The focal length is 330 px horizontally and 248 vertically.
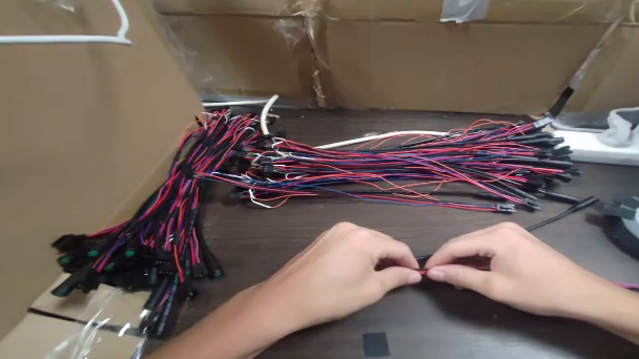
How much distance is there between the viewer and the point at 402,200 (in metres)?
0.35

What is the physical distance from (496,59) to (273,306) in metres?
0.45

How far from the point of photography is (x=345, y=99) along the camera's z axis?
53.2cm

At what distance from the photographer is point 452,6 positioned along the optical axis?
0.36 m

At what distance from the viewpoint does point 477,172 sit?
353 mm

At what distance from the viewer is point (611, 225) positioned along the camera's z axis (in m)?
0.29

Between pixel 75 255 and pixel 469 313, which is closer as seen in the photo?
pixel 469 313

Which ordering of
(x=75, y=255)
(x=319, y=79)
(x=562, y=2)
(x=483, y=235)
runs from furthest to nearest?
1. (x=319, y=79)
2. (x=562, y=2)
3. (x=75, y=255)
4. (x=483, y=235)

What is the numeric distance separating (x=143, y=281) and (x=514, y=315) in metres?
0.30

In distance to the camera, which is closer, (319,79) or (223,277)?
(223,277)

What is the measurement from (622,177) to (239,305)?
0.45 m

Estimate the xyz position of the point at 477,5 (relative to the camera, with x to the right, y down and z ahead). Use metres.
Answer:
(0.176, -0.258, 0.349)

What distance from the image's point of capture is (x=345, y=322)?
0.25m

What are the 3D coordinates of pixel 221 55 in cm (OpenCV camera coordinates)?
(-13.5, -23.5, 50.0)

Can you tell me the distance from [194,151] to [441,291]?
0.36m

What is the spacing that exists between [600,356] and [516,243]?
128 mm

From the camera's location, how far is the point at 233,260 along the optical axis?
32.1 cm

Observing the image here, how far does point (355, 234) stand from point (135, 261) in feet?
0.62

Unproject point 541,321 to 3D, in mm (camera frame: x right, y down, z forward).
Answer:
(170, 146, 228)

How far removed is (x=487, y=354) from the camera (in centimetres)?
21.7

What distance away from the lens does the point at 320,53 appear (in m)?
0.46

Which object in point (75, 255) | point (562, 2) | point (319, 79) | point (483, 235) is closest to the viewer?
point (483, 235)

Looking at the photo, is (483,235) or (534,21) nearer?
(483,235)
